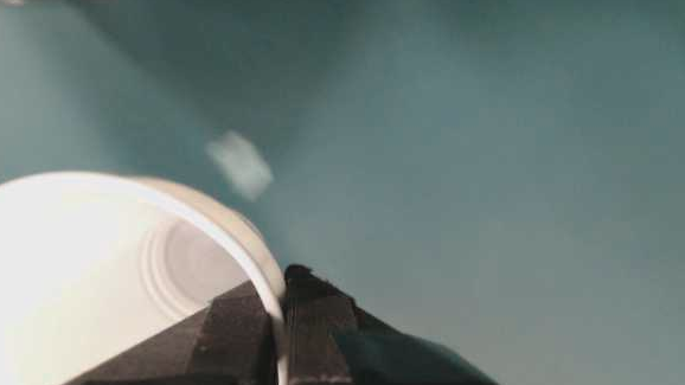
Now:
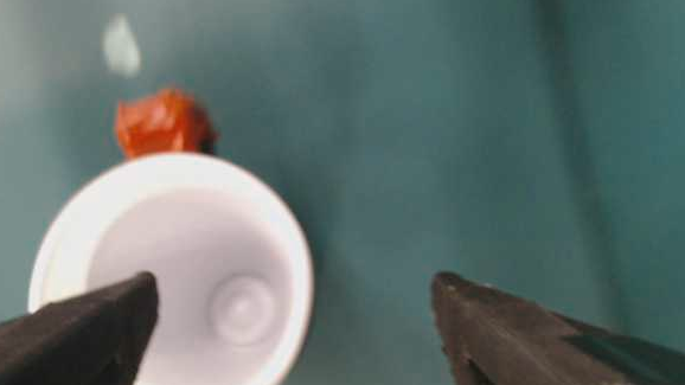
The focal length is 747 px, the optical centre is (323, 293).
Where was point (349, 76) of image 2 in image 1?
out of view
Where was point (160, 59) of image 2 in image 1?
out of view
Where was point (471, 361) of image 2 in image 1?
on the gripper
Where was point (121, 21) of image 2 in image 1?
out of view
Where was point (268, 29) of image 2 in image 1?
out of view
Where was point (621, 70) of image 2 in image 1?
out of view
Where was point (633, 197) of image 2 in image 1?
out of view
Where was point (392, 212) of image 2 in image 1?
out of view
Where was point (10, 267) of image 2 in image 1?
out of view
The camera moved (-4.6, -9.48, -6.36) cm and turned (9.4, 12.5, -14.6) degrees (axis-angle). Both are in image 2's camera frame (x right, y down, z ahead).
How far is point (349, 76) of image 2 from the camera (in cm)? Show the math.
Same point in image 1: out of view, so can't triangulate
Depth by eye ~ 28.1 cm
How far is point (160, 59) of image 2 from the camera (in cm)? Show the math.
Same point in image 1: out of view, so can't triangulate
Depth by eye ~ 28.1 cm
